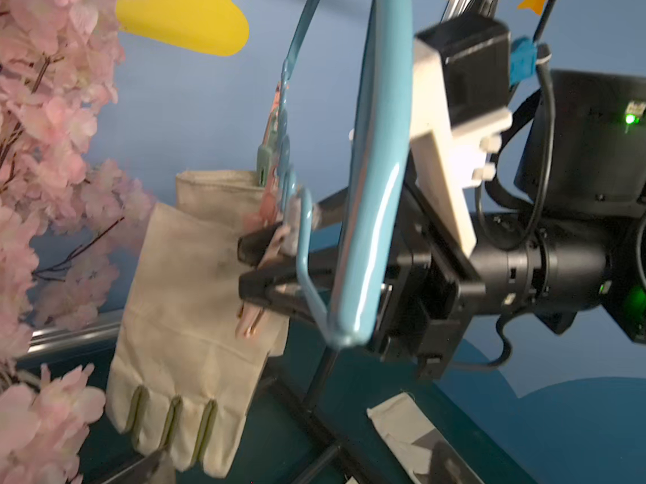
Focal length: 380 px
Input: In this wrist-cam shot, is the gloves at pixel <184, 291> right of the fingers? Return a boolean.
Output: False
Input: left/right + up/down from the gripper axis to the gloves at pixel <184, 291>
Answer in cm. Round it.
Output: 7 centimeters to the left; 5 centimeters down.
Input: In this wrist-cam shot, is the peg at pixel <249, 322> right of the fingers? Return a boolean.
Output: False
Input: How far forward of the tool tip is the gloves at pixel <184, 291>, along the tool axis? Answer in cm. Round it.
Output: 14 centimeters.
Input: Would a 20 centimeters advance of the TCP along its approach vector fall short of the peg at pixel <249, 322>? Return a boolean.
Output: False
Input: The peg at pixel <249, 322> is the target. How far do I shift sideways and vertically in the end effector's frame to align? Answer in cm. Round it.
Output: 3 centimeters to the left; 4 centimeters down.
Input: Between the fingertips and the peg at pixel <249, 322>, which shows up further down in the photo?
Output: The fingertips.
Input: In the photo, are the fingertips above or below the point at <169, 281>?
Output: Below.
